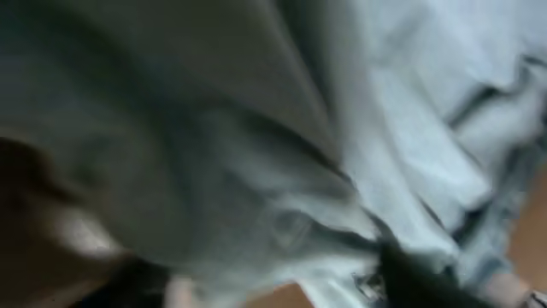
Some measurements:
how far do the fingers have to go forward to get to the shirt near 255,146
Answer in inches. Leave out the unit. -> 1
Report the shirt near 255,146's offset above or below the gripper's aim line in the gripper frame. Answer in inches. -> up 1
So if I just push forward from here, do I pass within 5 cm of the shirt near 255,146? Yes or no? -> Yes
